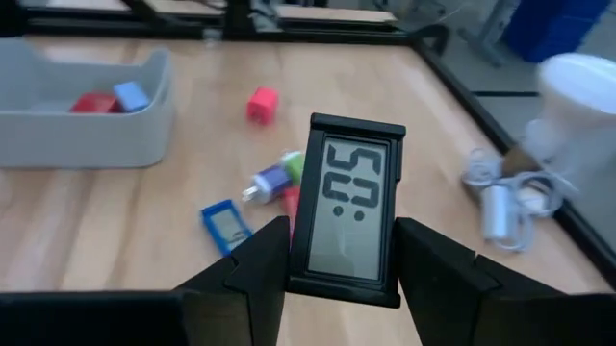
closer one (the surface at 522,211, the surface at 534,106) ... surface at 522,211
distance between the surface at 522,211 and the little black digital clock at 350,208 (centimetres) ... 32
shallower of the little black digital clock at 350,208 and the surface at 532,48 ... little black digital clock at 350,208
